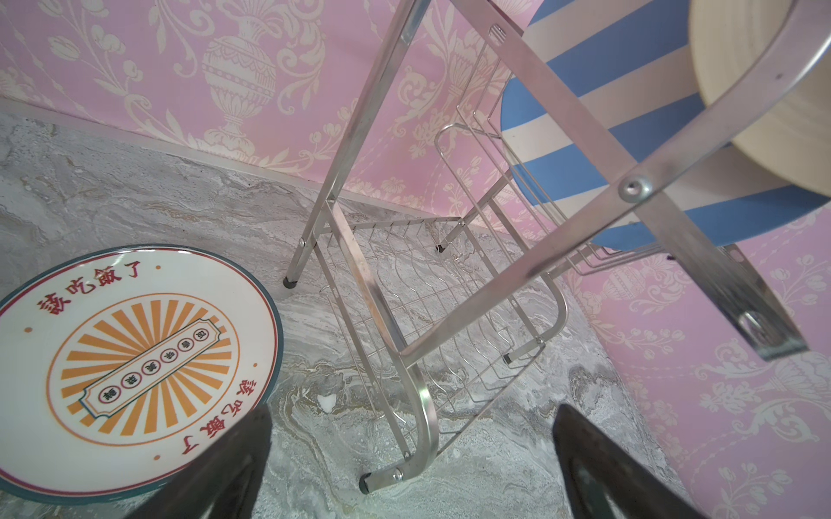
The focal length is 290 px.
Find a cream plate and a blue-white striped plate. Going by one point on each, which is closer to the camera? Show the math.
Cream plate: at (143, 336), depth: about 25.9 cm
Blue-white striped plate: at (616, 47), depth: about 19.7 cm
Depths: 19.7 < 25.9
Closer: blue-white striped plate
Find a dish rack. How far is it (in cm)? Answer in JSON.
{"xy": [446, 296], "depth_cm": 52.8}
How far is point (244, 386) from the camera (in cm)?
27.6
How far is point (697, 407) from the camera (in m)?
0.644
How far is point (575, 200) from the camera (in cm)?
21.9
